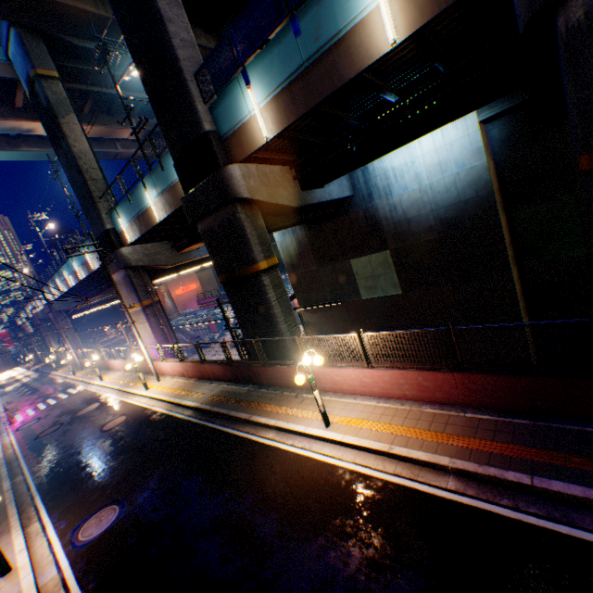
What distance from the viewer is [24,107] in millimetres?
26094

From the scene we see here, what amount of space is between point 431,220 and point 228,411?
1464cm

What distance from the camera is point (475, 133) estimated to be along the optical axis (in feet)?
47.2

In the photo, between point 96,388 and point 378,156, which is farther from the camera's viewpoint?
point 96,388

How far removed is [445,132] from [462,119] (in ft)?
2.82

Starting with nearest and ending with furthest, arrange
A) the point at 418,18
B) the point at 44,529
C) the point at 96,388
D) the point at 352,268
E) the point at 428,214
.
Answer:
the point at 418,18 < the point at 44,529 < the point at 428,214 < the point at 352,268 < the point at 96,388

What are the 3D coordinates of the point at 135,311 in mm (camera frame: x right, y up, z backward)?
(-12868, -1224, -23734)

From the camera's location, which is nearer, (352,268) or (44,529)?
(44,529)

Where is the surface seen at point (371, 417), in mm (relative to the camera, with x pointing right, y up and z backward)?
(2150, -3486, -8547)

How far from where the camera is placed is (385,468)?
6930 millimetres

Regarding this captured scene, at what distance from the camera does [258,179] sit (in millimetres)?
13102

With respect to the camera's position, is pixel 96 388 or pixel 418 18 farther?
pixel 96 388

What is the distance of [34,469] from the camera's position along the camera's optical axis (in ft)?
44.2

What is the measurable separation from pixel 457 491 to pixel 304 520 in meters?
3.20

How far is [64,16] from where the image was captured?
63.9 ft

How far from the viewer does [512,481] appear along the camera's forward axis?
5469 millimetres

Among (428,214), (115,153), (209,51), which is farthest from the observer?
(115,153)

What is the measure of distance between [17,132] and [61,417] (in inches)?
1015

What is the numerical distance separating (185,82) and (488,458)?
15.8 m

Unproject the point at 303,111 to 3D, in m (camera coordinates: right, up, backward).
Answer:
(0.23, 6.23, -10.00)

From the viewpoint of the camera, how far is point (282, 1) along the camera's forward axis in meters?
8.98

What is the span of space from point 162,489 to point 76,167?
22491 mm

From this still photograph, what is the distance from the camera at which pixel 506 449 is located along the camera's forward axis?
6086mm
